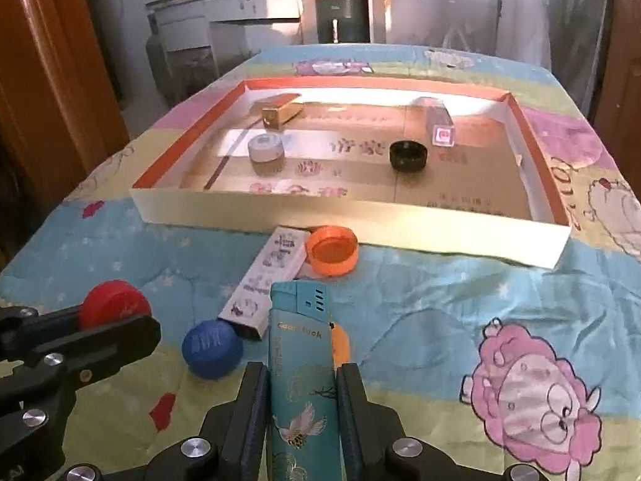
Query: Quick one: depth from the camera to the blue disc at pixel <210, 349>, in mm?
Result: 181
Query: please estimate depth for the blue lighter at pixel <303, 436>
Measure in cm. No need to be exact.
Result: 11
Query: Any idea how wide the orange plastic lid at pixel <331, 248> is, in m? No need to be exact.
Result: 0.03
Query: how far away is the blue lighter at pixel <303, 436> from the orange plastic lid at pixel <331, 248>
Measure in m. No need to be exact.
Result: 0.14
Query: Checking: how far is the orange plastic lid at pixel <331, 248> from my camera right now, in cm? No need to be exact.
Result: 23
